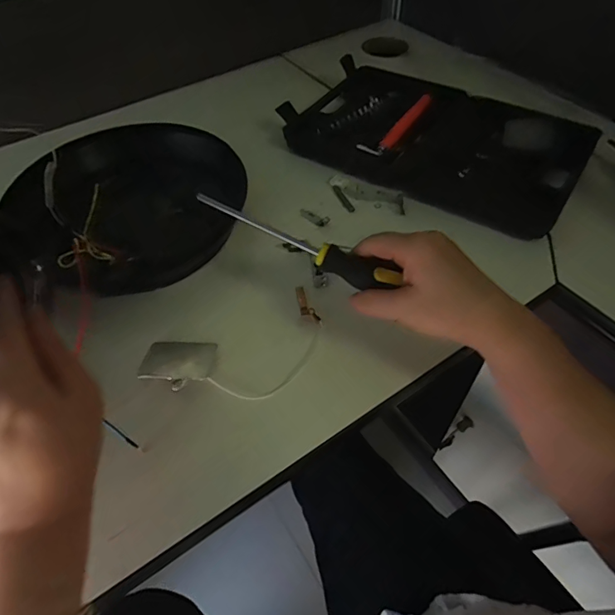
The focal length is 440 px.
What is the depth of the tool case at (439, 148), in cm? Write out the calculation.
Opposite edges: (276, 107), (570, 195)
Physical size ~ 38.2 cm
Size in pixels = sqrt((570 - 276)**2 + (195 - 107)**2) = 307 px
Distance = focal length * physical size / size in pixels = 440 * 38.2 / 307 = 54.7 cm
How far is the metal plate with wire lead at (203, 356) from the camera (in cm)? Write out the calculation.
Opposite edges: (137, 378), (315, 310)
Physical size ~ 16.7 cm
Size in pixels = sqrt((315 - 137)**2 + (378 - 310)**2) = 191 px
Distance = focal length * physical size / size in pixels = 440 * 16.7 / 191 = 38.5 cm
